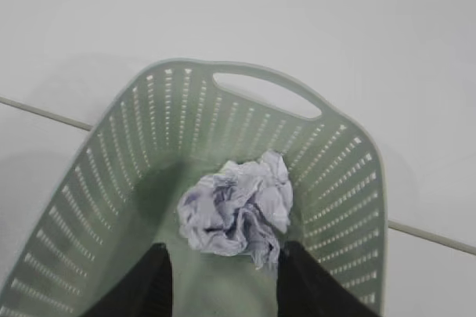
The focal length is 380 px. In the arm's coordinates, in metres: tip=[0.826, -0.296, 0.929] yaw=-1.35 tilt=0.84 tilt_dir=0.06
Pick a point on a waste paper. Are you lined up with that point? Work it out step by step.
Waste paper: pixel (236, 207)
Spot straight below the gripper: (183, 296)
Offset right in the picture ≈ 0.028 m
Offset up in the picture ≈ 0.049 m
Picture right, in the arm's axes = (cos(yaw), sin(yaw)) = (cos(-1.35), sin(-1.35)) = (0.219, -0.976)
Picture up, in the arm's axes = (-sin(yaw), cos(yaw)) = (0.976, 0.219)
Move = offset right × picture right + offset up × picture up = 0.028 × (0.219, -0.976) + 0.049 × (0.976, 0.219) = (0.054, -0.017) m
Target = tip + move = (0.826, -0.296) + (0.054, -0.017) = (0.880, -0.313) m
Distance to move = √(0.054² + (-0.017)²) = 0.057 m
Lined up (within 0.02 m)? 0.057 ≥ 0.02, so no
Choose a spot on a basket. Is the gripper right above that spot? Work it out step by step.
Basket: pixel (131, 142)
Spot straight below the gripper: (183, 296)
Offset right in the picture ≈ -0.038 m
Offset up in the picture ≈ 0.086 m
Picture right, in the arm's axes = (cos(yaw), sin(yaw)) = (cos(-1.35), sin(-1.35)) = (0.219, -0.976)
Picture up, in the arm's axes = (-sin(yaw), cos(yaw)) = (0.976, 0.219)
Move = offset right × picture right + offset up × picture up = -0.038 × (0.219, -0.976) + 0.086 × (0.976, 0.219) = (0.076, 0.056) m
Target = tip + move = (0.826, -0.296) + (0.076, 0.056) = (0.902, -0.240) m
Distance to move = √(0.076² + 0.056²) = 0.094 m
Lined up (within 0.02 m)? 0.094 ≥ 0.02, so no
